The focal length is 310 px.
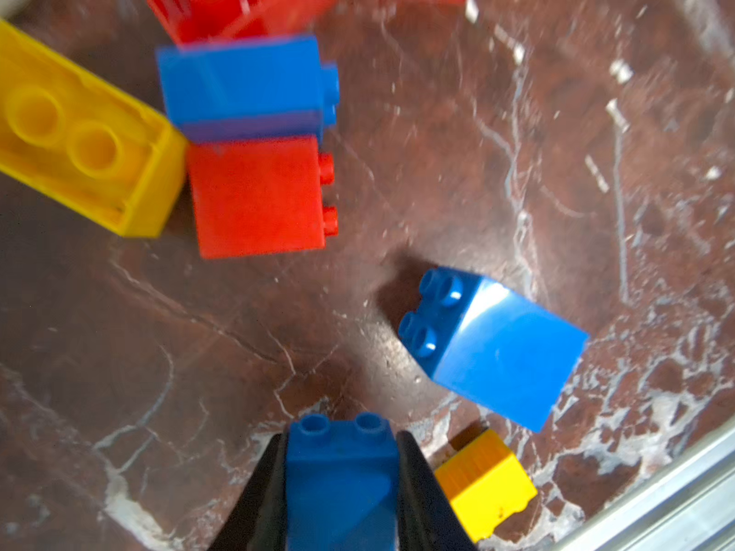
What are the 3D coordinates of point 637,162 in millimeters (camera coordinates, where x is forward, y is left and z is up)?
(129, -104, 41)

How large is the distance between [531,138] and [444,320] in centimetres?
7.6

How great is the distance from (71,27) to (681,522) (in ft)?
0.980

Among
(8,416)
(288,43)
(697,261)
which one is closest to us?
(288,43)

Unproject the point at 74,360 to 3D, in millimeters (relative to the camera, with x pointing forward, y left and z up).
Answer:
(101, 103, -28)

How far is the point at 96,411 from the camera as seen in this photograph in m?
0.105

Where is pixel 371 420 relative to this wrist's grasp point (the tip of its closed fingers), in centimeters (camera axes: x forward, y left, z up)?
(0.0, -0.9, 0.9)

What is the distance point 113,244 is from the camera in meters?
0.099

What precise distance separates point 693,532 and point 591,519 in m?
0.051

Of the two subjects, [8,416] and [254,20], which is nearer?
[254,20]

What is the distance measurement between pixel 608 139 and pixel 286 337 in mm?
141

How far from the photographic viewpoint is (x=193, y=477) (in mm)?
113

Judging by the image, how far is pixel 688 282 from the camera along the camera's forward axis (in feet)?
0.455

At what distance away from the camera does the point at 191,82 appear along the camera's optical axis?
71mm

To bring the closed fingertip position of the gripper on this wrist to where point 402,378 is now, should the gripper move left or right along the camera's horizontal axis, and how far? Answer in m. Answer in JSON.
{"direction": "right", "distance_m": 0.021}

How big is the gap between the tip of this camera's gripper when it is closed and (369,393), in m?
0.029

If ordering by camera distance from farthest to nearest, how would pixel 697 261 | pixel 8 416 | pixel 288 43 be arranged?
pixel 697 261, pixel 8 416, pixel 288 43

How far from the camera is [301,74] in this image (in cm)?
7.5

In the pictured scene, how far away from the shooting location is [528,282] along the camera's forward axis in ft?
0.416

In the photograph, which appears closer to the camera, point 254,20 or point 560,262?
point 254,20

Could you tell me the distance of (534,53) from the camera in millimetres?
117

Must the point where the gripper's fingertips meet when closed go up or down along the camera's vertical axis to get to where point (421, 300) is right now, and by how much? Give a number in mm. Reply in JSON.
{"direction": "up", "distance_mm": 41}

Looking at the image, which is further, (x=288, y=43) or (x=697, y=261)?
(x=697, y=261)

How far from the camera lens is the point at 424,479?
0.244 ft

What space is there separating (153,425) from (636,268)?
19.6cm

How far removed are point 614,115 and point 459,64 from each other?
0.209 feet

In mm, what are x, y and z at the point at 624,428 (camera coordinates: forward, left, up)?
(142, -109, -61)
